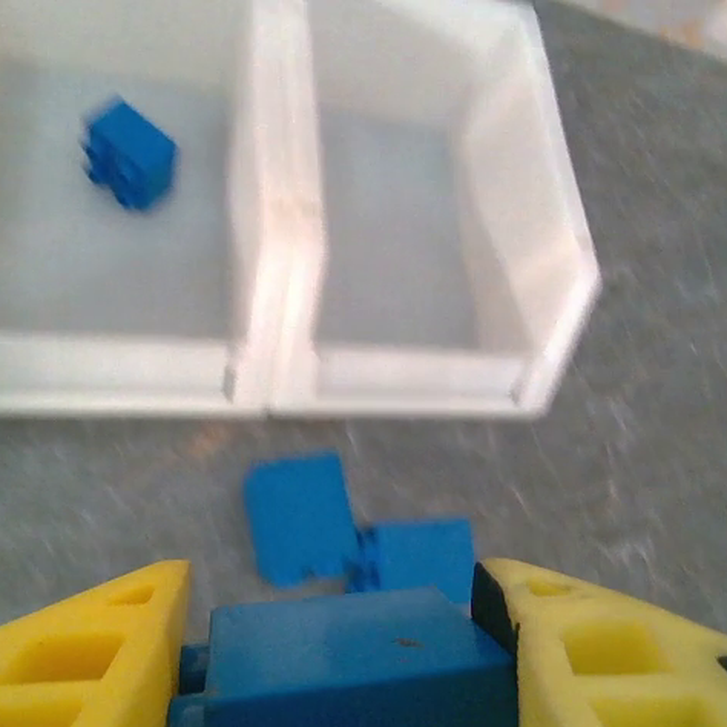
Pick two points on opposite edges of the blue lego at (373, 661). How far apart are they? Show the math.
Real span: about 3.8 cm
Edges: (206, 661), (511, 661)
Span in pixels = 511 - 206 = 305 px
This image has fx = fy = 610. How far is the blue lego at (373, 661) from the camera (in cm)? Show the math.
Depth = focal length * real span / span in pixels = 610 * 3.8 / 305 = 7.6 cm
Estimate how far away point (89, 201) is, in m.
0.258
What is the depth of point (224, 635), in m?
0.084
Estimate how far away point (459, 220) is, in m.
0.315
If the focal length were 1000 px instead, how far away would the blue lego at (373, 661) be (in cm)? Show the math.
Depth = focal length * real span / span in pixels = 1000 * 3.8 / 305 = 12.5 cm
